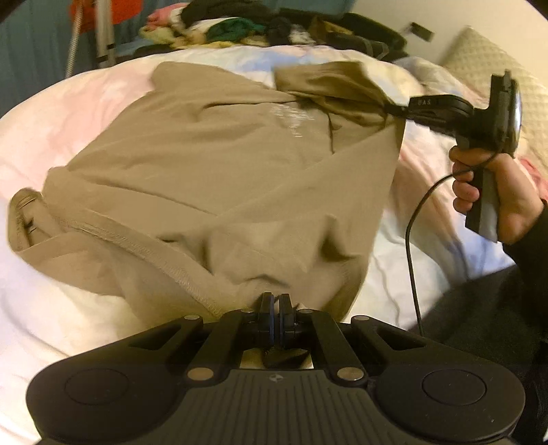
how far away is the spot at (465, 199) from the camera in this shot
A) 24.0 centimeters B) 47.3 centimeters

A)

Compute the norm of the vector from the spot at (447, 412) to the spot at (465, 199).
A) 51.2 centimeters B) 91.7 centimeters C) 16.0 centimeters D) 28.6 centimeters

D)

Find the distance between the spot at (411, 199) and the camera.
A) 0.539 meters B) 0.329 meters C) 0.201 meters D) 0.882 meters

B)

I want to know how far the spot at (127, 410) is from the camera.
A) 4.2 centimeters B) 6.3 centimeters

A)

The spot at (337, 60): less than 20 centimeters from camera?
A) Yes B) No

B)

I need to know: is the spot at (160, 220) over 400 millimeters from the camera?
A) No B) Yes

A)

